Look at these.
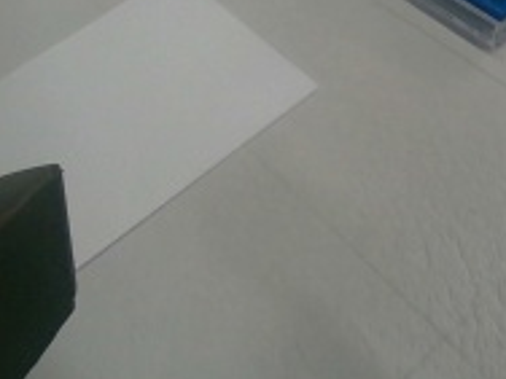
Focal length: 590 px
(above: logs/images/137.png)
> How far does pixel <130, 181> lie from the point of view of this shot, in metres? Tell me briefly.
Looks like 0.230 metres.
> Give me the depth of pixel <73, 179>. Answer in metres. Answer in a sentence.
It's 0.235 metres away.
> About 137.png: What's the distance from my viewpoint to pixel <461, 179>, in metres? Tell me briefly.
0.205 metres.
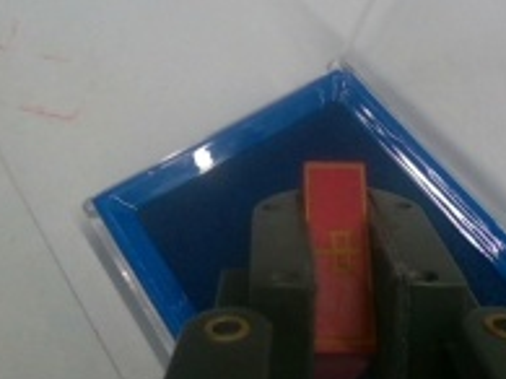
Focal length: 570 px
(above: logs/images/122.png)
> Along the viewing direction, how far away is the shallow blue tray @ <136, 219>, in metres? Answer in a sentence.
I'd say 0.145 metres.
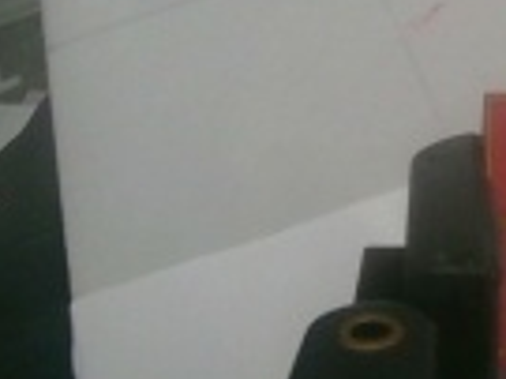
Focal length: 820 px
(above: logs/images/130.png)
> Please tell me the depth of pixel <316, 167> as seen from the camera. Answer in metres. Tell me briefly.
Roughly 0.229 metres from the viewpoint.
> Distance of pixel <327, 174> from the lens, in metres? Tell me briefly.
Maybe 0.226 metres.
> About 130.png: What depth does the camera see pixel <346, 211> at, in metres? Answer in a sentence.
It's about 0.218 metres away.
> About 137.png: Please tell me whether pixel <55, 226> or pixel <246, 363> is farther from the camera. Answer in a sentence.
Pixel <246, 363> is the farther one.
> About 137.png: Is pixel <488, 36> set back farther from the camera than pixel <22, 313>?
Yes
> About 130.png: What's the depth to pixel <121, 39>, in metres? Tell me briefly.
Depth: 0.276 metres.
